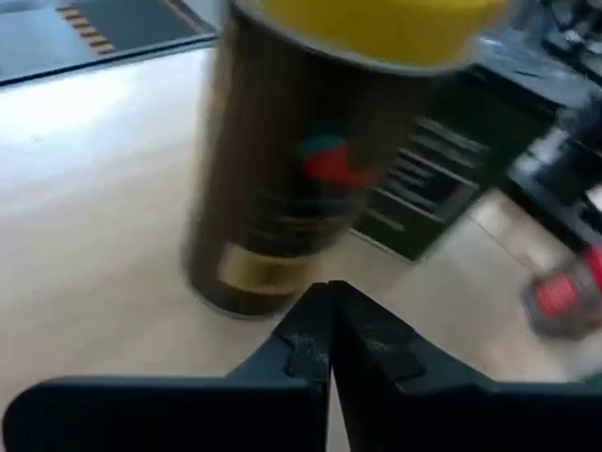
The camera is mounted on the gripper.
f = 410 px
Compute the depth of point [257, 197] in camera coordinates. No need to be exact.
0.09 meters from the camera.
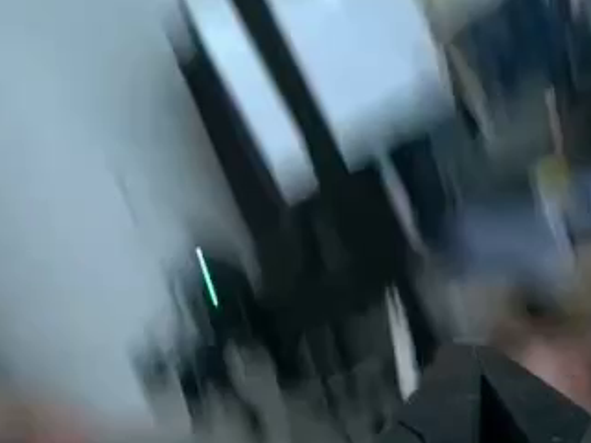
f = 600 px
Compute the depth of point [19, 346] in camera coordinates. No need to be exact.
1.99 meters from the camera.
